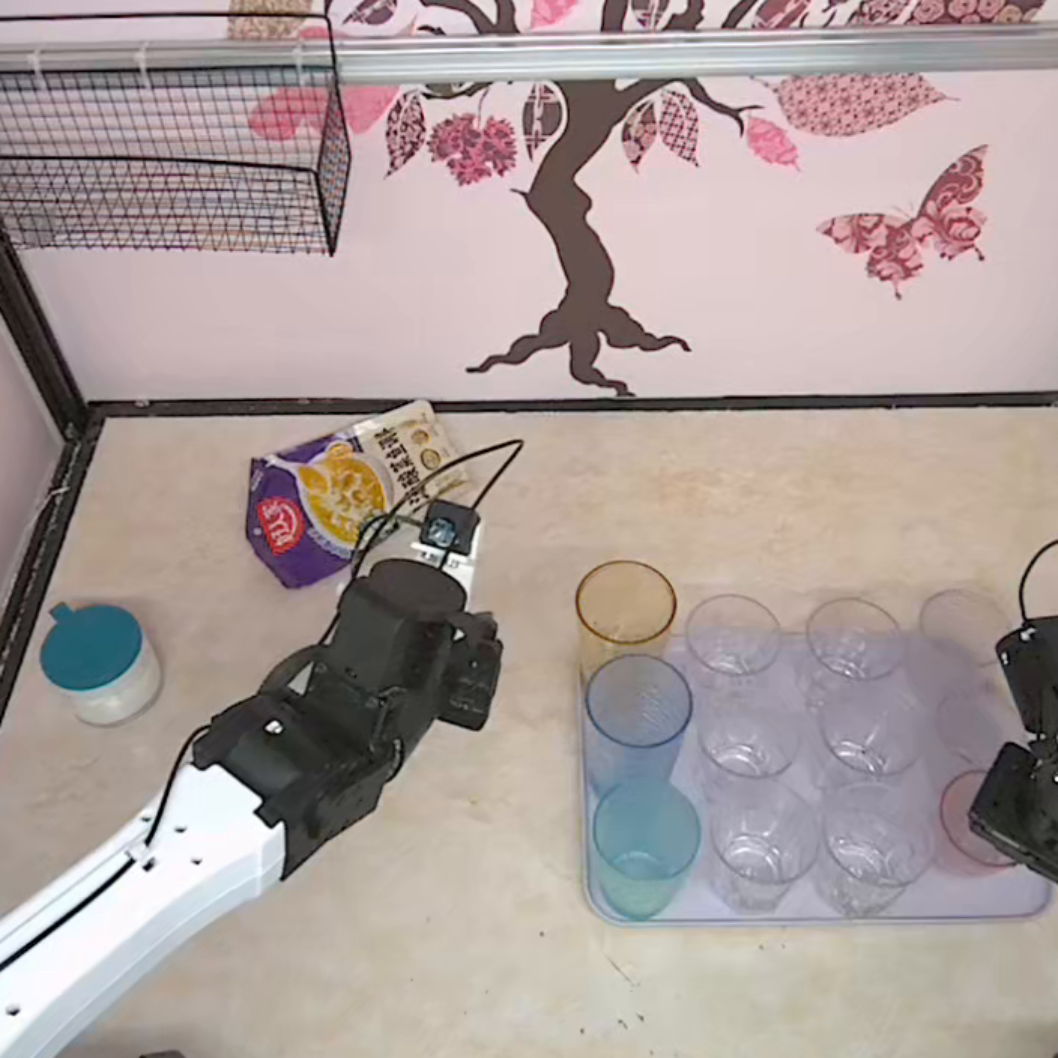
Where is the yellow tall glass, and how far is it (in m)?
(630, 609), 0.905 m
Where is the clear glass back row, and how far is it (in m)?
(872, 734), 0.902 m
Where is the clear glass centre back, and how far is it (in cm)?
(876, 852), 89.3 cm
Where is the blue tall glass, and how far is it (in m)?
(631, 731), 0.818 m
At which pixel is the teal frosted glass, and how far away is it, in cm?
(642, 834), 88.8 cm
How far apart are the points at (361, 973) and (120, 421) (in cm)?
68.9
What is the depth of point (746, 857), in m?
0.90
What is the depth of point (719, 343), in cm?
123.3
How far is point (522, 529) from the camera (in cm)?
113.0
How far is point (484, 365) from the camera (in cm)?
123.5
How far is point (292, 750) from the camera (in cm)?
56.0
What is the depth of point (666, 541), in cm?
112.3
